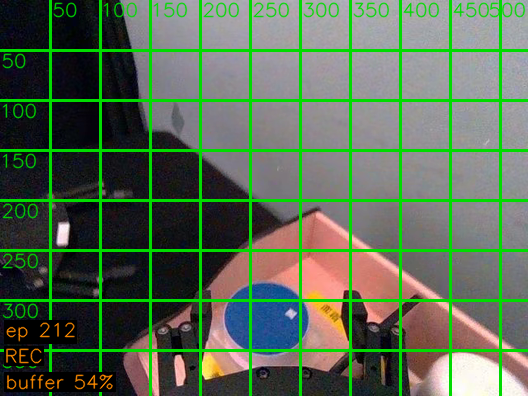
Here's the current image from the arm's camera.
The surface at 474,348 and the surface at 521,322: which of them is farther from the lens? The surface at 521,322.
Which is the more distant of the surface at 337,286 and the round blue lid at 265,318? The surface at 337,286.
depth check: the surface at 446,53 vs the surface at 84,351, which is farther The surface at 84,351.
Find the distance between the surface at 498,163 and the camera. Around 24.2 centimeters.
